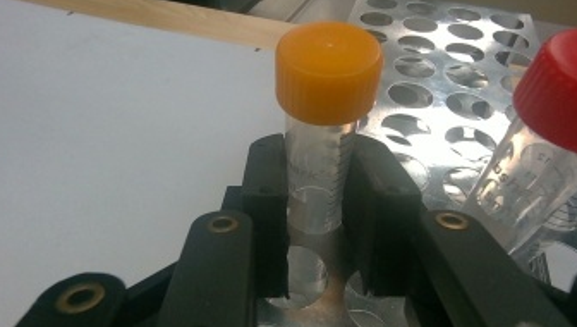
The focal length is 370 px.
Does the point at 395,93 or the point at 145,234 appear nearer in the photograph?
the point at 395,93

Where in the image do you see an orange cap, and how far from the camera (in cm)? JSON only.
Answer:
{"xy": [328, 71], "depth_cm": 5.8}

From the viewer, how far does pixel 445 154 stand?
12.2cm

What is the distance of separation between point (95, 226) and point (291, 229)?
0.476 ft

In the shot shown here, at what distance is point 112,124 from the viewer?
252 millimetres

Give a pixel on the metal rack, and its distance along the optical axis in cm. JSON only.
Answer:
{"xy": [442, 85], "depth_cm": 16.5}

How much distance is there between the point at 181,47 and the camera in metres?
0.327

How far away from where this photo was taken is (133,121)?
0.255 meters

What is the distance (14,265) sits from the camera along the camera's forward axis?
17.7cm

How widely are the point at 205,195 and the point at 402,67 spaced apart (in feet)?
0.405

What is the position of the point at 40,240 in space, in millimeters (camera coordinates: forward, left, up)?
(188, 126, -39)

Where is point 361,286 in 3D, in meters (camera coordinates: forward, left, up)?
(0.083, -0.016, -0.028)

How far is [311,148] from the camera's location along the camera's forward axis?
0.072m

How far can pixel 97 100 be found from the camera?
0.887ft

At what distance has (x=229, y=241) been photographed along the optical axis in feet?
0.220

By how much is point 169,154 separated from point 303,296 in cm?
17.5

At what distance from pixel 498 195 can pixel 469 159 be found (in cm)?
5.6

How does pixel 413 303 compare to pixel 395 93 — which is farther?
pixel 395 93

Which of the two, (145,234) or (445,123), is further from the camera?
(145,234)
